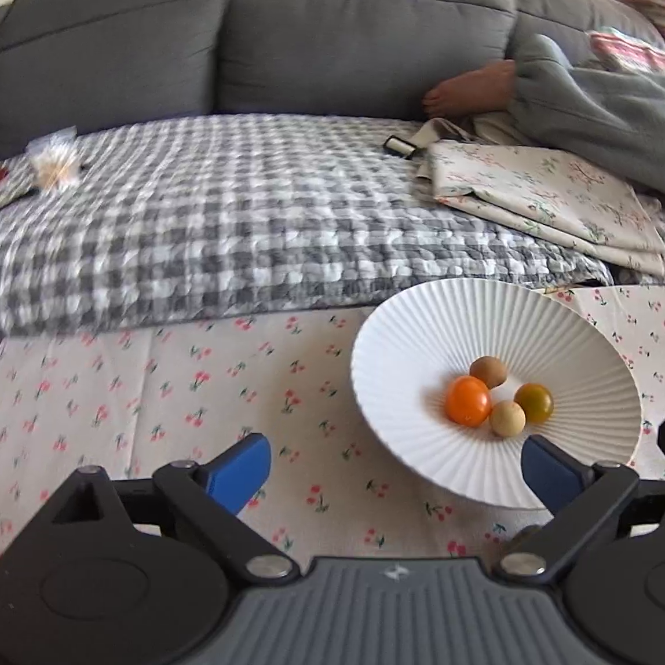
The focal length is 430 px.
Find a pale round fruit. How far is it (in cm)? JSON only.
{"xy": [507, 417], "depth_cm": 28.6}
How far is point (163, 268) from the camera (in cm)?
34.2
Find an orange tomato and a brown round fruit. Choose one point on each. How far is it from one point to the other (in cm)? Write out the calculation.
Orange tomato: at (467, 400), depth ≈ 29.0 cm
Brown round fruit: at (488, 371), depth ≈ 31.6 cm
Gap across the image ≈ 2.7 cm
Depth gap = 31.6 − 29.0 = 2.6 cm
Straight-line distance = √(gap across the image² + depth gap²) = √(2.7² + 2.6²) = 3.7 cm
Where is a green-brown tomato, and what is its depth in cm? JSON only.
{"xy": [534, 403], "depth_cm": 29.7}
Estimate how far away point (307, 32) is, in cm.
65.1
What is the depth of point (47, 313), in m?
0.309
